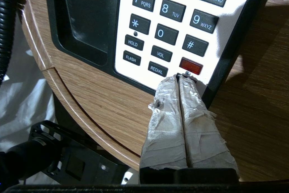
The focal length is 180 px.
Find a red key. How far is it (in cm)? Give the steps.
Location: (190, 66)
Endpoints: (180, 61), (201, 70)
Size in pixels = √((201 - 180)² + (70 - 61)²) = 23 px
Physical size ≈ 1.4 cm
Distance = focal length · physical size / size in pixels = 180 · 1.4 / 23 = 11.0 cm
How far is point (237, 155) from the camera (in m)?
0.16
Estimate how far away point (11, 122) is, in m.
0.53
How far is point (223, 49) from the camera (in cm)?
10.3
